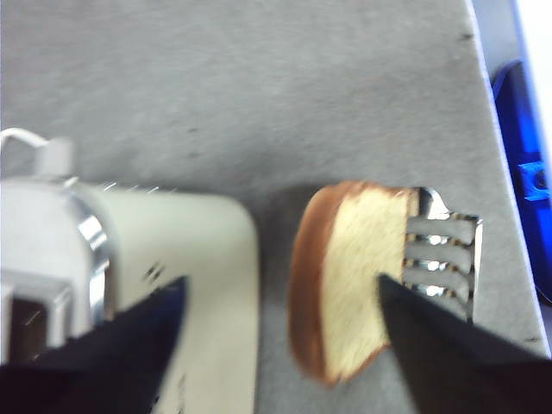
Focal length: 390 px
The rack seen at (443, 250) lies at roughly 294 mm from the camera.
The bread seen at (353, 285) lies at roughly 217 mm from the camera.
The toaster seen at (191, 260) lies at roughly 246 mm from the camera.
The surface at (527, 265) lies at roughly 275 mm from the camera.
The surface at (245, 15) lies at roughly 366 mm from the camera.
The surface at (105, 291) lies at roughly 190 mm from the camera.
